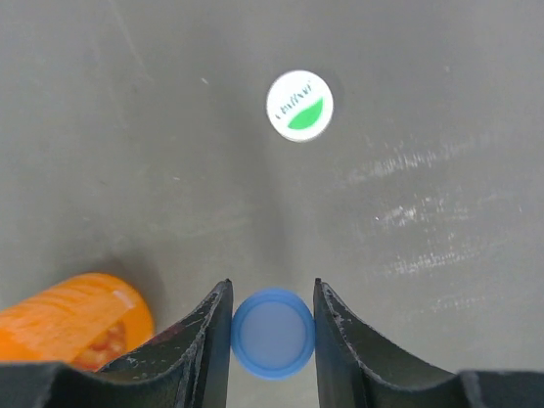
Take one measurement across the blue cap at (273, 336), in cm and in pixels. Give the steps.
Physical size ≈ 3.2 cm
Edge pixels: (273, 289), (273, 380)
Size in the image = 380 - 289 = 91 px
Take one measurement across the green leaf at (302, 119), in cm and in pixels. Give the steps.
Physical size ≈ 1.8 cm
Edge pixels: (290, 128), (322, 108)
Size in the image = √((322 - 290)² + (128 - 108)²) = 38 px
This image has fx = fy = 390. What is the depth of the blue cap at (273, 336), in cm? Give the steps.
Distance = focal length · physical size / size in the image = 390 · 3.2 / 91 = 13.7 cm
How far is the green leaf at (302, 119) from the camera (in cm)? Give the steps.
Distance = focal length · physical size / size in the image = 390 · 1.8 / 38 = 18.5 cm
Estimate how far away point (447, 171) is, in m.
0.196
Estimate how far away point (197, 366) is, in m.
0.081
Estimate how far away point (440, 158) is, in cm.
19.5
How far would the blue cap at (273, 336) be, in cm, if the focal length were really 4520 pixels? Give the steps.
Distance = focal length · physical size / size in the image = 4520 · 3.2 / 91 = 158.9 cm
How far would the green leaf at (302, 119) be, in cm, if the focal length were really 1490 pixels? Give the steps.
Distance = focal length · physical size / size in the image = 1490 · 1.8 / 38 = 70.6 cm
